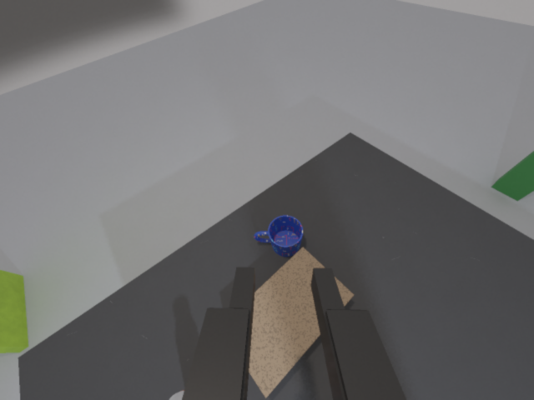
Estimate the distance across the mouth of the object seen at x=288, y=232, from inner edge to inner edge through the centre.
74 millimetres
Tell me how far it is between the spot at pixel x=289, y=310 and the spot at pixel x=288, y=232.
197 millimetres
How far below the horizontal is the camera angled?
56°
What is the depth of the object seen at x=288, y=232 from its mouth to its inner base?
70 millimetres
